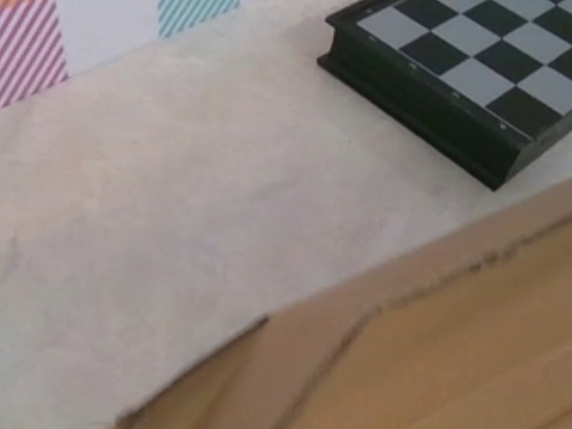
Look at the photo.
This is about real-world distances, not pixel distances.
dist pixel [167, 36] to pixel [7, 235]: 235 millimeters.
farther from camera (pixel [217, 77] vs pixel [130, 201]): Pixel [217, 77].
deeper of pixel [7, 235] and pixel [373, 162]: Pixel [373, 162].
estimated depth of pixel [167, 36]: 560 millimeters.
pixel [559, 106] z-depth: 492 millimeters.
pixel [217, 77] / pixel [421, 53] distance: 157 millimeters.
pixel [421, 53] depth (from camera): 512 millimeters.
